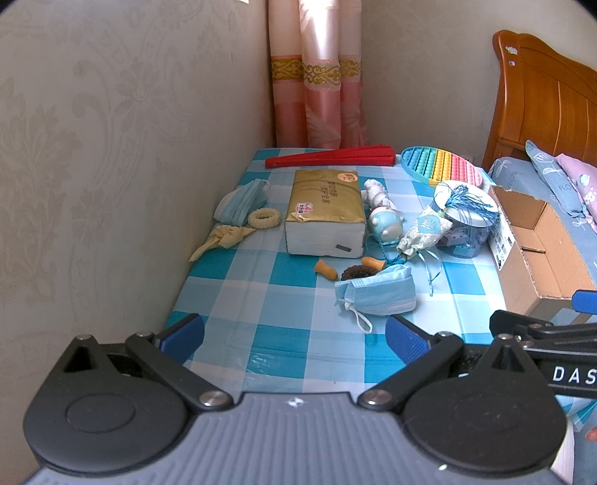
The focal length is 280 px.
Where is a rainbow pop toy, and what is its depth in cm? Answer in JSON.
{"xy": [430, 165], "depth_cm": 54.1}
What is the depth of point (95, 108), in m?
0.153
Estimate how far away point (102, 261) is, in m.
0.191
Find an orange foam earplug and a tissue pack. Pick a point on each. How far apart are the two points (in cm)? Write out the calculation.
Orange foam earplug: pixel (322, 268), depth ≈ 33.2 cm
Tissue pack: pixel (326, 221), depth ≈ 32.2 cm
Difference in the image plane ≈ 5.6 cm
Depth difference = 33.2 - 32.2 = 1.0 cm
Distance = √(difference in the image plane² + depth difference²) = √(5.6² + 1.0²) = 5.7 cm
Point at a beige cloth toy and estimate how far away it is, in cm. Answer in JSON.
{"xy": [224, 236], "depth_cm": 36.7}
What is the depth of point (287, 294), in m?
0.319
